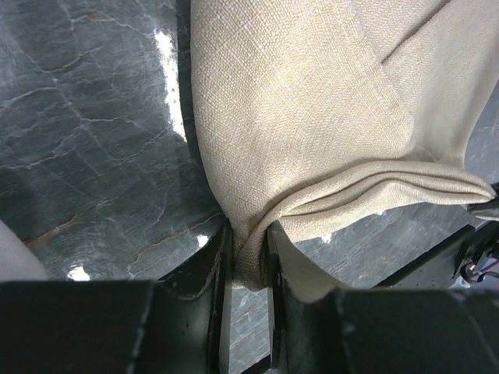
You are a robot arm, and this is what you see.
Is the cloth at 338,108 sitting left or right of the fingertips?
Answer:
Right!
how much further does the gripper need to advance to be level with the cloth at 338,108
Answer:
About 0.053m, forward only.
